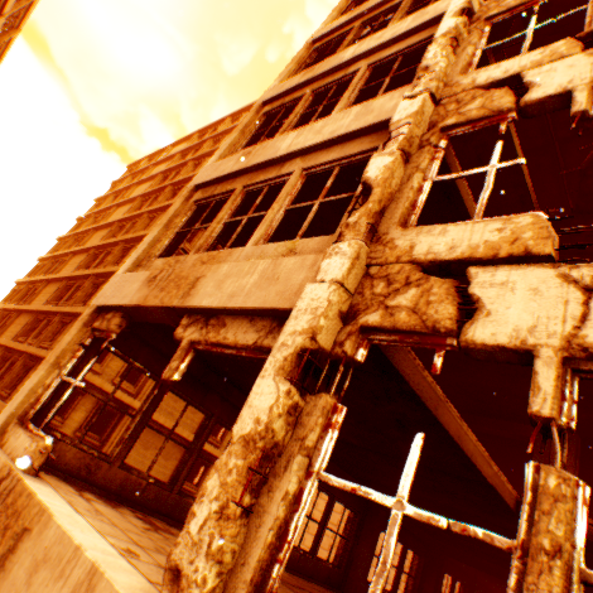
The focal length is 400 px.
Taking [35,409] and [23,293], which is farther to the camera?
[23,293]

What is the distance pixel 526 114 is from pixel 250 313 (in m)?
3.46

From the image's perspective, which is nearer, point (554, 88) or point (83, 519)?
point (554, 88)

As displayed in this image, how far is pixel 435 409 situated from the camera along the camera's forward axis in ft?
16.9

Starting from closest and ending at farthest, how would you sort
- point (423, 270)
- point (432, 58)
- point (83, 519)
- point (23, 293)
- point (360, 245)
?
1. point (423, 270)
2. point (360, 245)
3. point (83, 519)
4. point (432, 58)
5. point (23, 293)

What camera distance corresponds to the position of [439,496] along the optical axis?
8.97m

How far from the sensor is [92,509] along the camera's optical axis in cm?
530

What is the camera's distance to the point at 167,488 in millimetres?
7764

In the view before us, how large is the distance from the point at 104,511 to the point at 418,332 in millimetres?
4972

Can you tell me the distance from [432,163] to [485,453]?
4.71 metres

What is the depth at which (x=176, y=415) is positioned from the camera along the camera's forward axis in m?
26.0

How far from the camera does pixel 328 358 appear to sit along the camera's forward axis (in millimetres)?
3243

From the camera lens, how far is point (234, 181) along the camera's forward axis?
7.28m

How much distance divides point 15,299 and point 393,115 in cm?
4087

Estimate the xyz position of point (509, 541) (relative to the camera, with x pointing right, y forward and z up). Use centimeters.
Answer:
(101, 197, -116)

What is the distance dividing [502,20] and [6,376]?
27939 millimetres

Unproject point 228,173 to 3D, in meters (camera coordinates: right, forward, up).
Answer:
(-1.24, 7.34, 2.29)

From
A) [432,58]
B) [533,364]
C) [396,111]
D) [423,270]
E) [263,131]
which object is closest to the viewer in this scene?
[533,364]

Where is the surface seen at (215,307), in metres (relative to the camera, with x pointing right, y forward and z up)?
(-0.91, 4.53, -0.10)

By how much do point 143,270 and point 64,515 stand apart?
12.9ft

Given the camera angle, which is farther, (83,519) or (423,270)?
(83,519)

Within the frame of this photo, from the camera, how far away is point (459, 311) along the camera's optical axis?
2.89m

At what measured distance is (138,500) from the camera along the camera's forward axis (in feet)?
24.1
